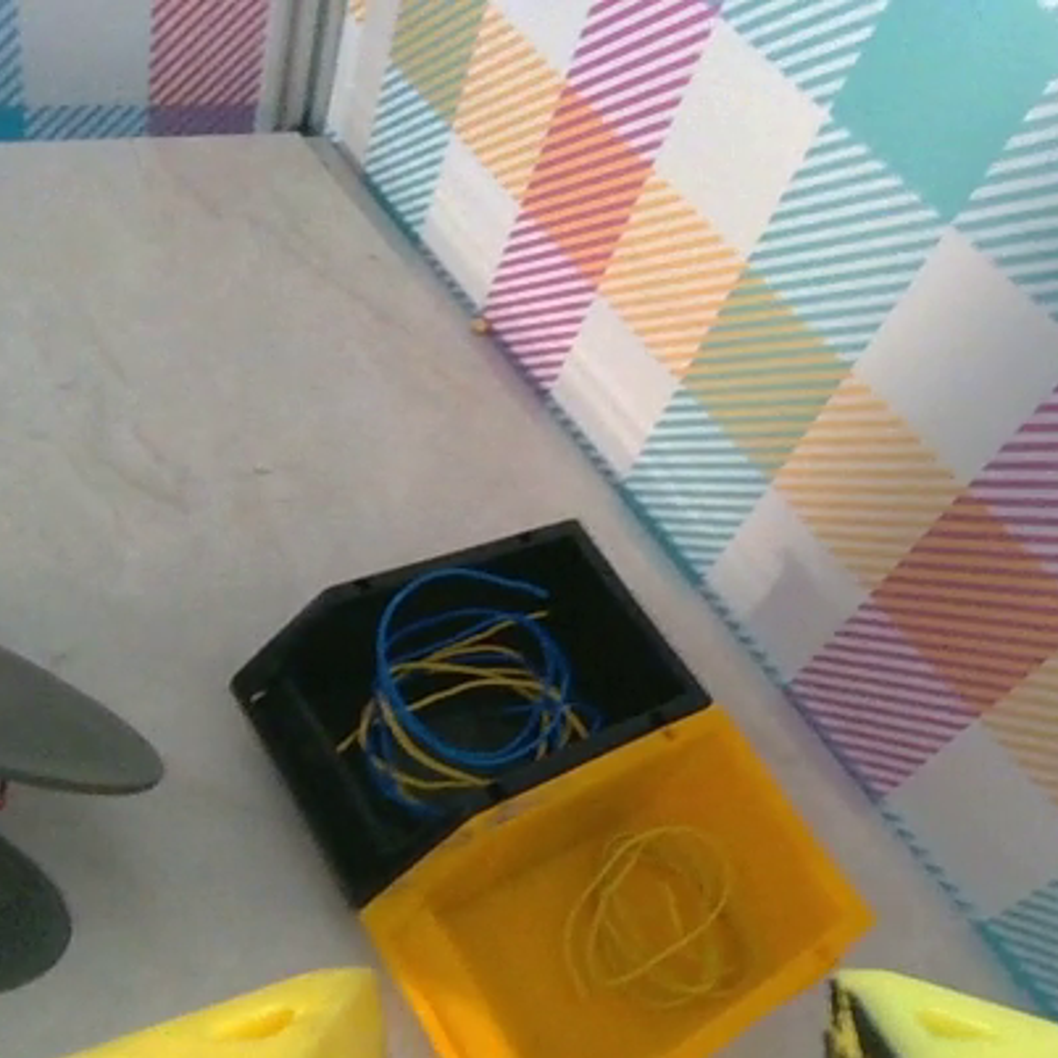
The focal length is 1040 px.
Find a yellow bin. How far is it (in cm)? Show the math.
Location: (559, 1054)
Opposite edges: (430, 1036), (804, 827)
Apparent size = √((804 − 430)² + (1036 − 827)²) = 428 px
True size ≈ 18.3 cm
Distance = focal length × true size / apparent size = 1040 × 18.3 / 428 = 44.5 cm
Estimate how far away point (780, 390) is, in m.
0.58
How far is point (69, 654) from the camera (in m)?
0.47
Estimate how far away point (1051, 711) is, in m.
0.51
